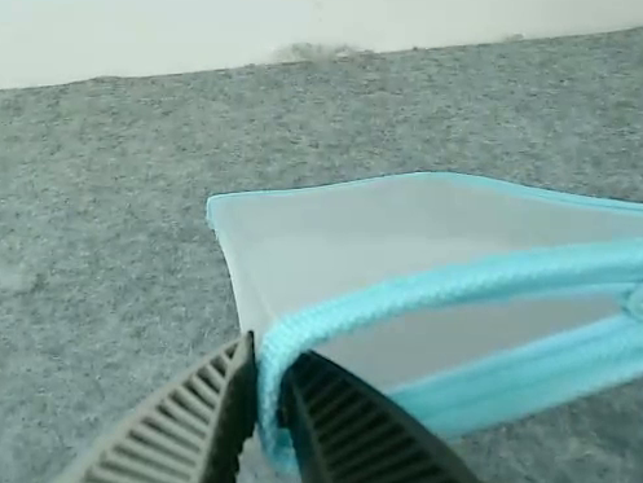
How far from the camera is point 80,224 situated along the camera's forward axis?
1.072 feet

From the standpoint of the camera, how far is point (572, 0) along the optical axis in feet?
1.43

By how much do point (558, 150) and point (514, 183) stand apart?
0.04m

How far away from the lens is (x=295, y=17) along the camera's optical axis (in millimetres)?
423

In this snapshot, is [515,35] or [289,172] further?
[515,35]

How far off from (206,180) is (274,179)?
4.1cm

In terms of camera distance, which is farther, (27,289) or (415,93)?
(415,93)

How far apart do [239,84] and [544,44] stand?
0.23 metres

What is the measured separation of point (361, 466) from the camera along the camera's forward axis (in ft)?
0.29

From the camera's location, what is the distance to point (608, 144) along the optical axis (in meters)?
0.35

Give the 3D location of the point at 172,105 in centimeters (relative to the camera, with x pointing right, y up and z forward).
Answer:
(-10.4, 9.5, 40.9)

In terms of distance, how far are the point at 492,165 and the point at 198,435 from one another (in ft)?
0.95

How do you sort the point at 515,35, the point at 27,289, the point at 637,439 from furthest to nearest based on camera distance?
the point at 515,35 > the point at 27,289 > the point at 637,439

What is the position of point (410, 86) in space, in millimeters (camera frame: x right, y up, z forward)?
(62, 108, 410)

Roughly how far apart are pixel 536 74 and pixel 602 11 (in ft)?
0.29

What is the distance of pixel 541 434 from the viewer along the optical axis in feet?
0.75

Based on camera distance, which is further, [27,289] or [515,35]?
[515,35]

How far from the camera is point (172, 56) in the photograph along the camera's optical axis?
433 millimetres

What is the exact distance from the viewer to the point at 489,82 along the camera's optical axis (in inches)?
16.12

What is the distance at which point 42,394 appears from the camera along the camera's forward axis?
0.25m

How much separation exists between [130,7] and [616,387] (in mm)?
376

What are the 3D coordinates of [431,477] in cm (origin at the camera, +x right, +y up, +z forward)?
(1.6, -3.4, 8.5)

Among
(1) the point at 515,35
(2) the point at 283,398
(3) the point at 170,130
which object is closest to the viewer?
(2) the point at 283,398
